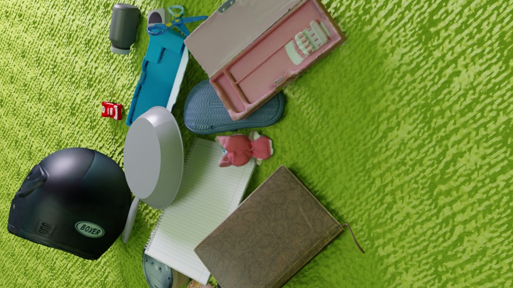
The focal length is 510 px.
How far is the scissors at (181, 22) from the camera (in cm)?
102.0
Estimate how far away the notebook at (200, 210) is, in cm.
95.9
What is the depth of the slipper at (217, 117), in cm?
93.1
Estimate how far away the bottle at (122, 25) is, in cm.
115.6
